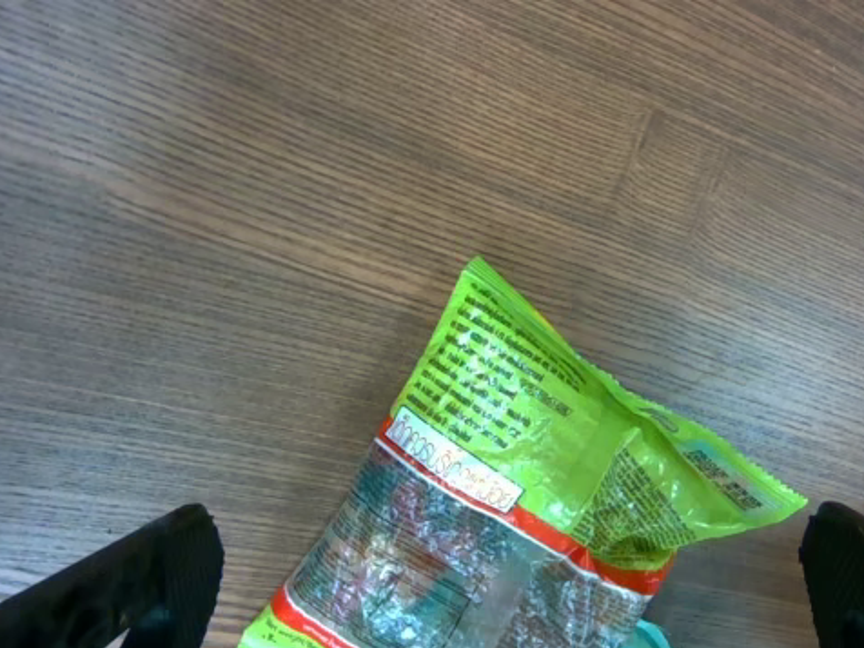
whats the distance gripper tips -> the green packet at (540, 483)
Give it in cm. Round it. 10
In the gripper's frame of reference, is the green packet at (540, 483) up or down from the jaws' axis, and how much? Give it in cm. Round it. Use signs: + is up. -6
